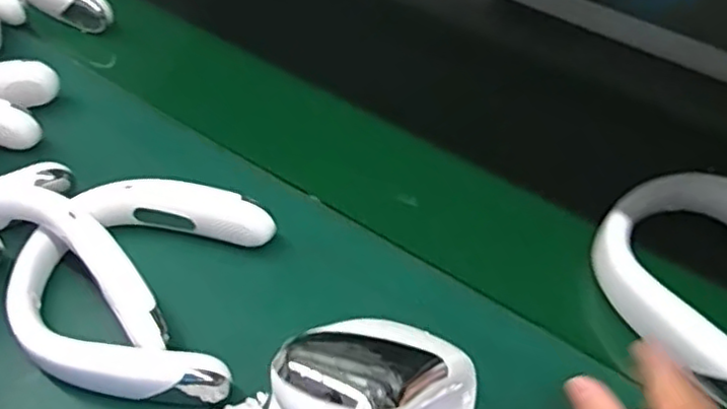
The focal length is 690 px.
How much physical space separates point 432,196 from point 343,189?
8.9 centimetres

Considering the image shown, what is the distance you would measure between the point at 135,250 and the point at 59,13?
38.0 centimetres

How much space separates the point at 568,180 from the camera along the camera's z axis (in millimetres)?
1919

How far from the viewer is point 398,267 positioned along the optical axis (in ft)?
2.162

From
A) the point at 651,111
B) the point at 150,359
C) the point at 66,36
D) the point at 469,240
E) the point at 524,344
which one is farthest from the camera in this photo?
the point at 651,111

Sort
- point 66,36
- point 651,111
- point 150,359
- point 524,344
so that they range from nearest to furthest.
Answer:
point 150,359, point 524,344, point 66,36, point 651,111

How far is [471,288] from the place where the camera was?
2.150 ft

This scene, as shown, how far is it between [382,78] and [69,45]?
1289mm

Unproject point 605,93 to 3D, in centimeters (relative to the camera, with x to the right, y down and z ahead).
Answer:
(59.8, -27.3, 182.4)

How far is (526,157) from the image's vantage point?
76.96 inches

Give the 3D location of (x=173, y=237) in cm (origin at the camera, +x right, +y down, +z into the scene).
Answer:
(-17.9, 3.1, 63.6)

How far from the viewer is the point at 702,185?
2.298ft

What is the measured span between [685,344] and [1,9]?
80.3cm

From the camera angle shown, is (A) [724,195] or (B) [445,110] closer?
(A) [724,195]

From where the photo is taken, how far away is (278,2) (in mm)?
1950

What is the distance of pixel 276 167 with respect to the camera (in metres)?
0.713

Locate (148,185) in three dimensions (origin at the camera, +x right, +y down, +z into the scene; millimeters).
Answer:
(-197, -18, 617)

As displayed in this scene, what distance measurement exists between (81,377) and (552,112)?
1605 millimetres

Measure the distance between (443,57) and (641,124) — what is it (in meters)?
0.538

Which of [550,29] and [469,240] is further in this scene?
[550,29]

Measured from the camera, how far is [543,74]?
188.8 cm

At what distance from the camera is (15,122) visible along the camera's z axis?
2.186 feet

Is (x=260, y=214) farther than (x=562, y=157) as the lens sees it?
No
